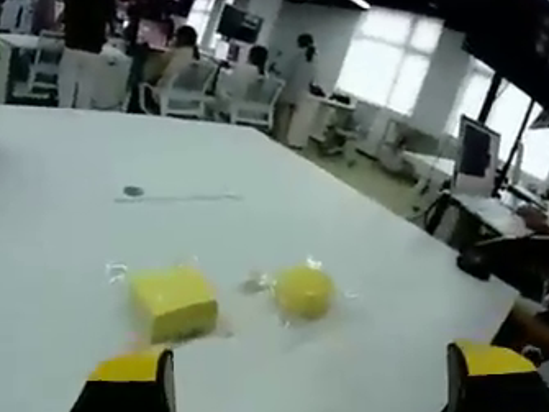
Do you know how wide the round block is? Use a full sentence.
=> The round block has a width of 8.2 centimetres.
